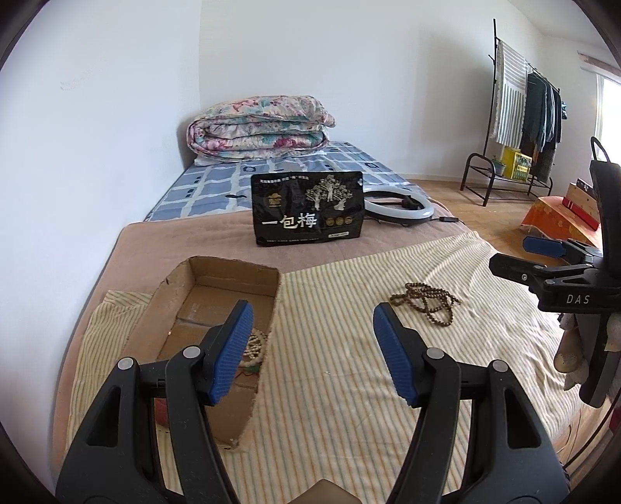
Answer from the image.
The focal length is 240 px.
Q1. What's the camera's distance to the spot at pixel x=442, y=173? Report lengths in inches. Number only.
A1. 76.9

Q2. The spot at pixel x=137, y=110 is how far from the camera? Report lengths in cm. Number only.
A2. 53.0

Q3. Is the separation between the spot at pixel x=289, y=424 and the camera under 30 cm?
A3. Yes

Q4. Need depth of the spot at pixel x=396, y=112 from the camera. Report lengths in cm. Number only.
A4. 157.4

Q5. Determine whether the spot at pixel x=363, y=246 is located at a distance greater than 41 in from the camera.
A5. No

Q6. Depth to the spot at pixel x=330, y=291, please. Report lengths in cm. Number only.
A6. 39.6

